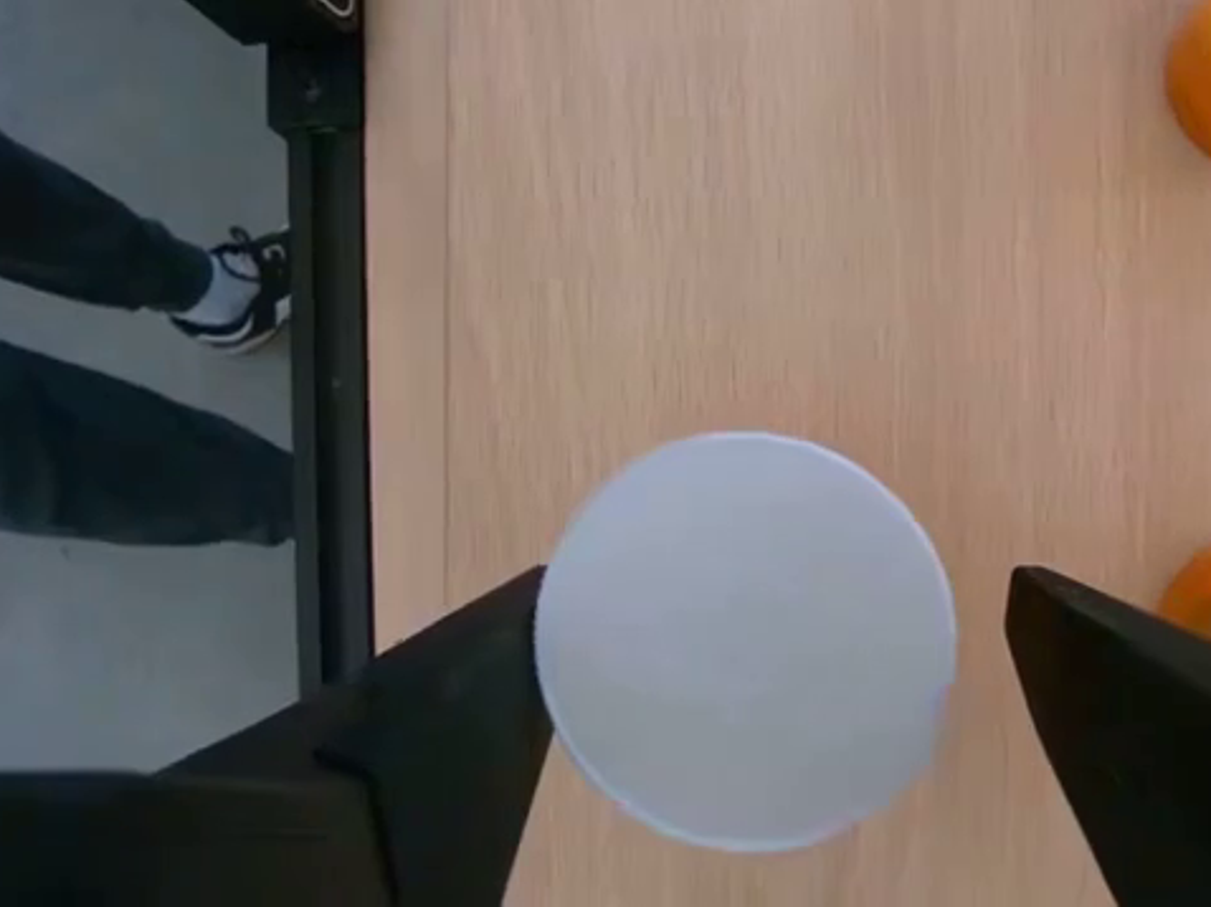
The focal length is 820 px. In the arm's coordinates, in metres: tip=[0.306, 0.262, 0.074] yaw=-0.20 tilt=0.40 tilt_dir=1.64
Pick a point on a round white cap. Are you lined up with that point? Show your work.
Round white cap: at (746, 637)
Spot straight below the gripper: (799, 597)
Offset right in the picture ≈ -0.005 m
Offset up in the picture ≈ -0.001 m
Picture right, in the arm's axes = (cos(yaw), sin(yaw)) = (cos(-0.20), sin(-0.20)) = (0.980, -0.199)
Picture up, in the arm's axes = (-sin(yaw), cos(yaw)) = (0.199, 0.980)
Move = offset right × picture right + offset up × picture up = -0.005 × (0.980, -0.199) + (-0.001) × (0.199, 0.980) = (-0.005, 0.000) m
New position = tip + move = (0.306, 0.262) + (-0.005, 0.000) = (0.301, 0.262) m
Distance to move = √((-0.005)² + 0.000²) = 0.005 m
Lined up (within 0.02 m)? 0.005 < 0.02, so yes
